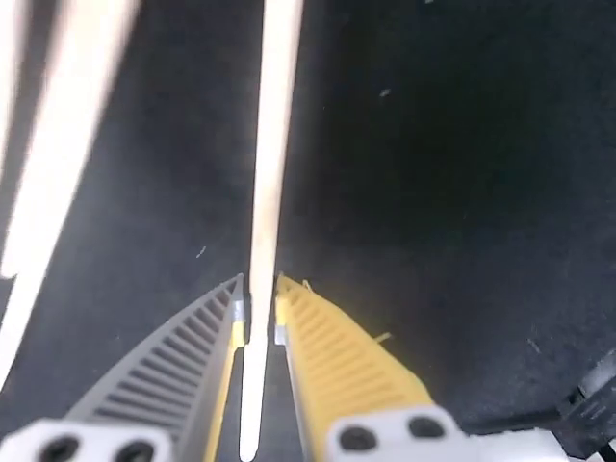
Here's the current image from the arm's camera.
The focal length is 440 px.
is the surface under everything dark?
yes, it's dark
Compute the depth of the single chopstick at (270, 173) in camera coordinates.
Somewhere near 133 mm.
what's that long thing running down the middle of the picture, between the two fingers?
it's a thin, pale stick that looks like a wooden chopstick.
Estimate depth: the spot at (341, 163).
Approximately 133 mm.
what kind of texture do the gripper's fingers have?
they have a row of ridges running across them.
